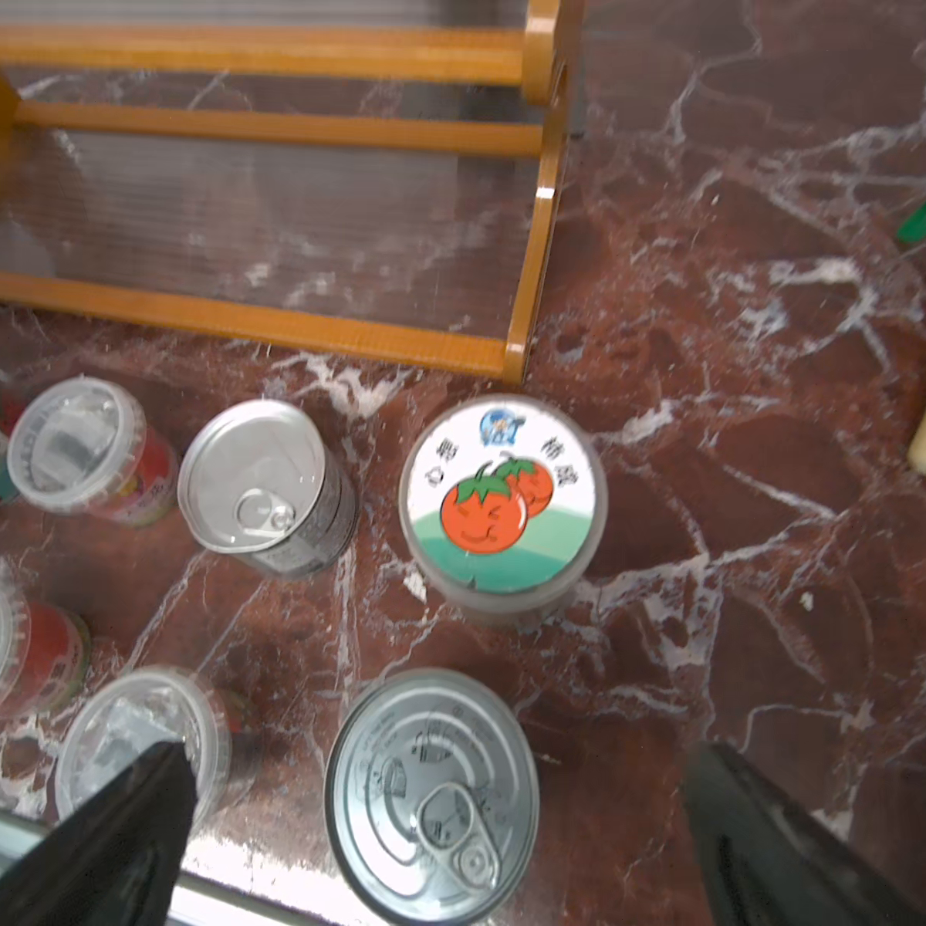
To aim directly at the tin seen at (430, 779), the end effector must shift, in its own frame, down.
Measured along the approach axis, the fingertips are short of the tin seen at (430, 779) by 0.056m.
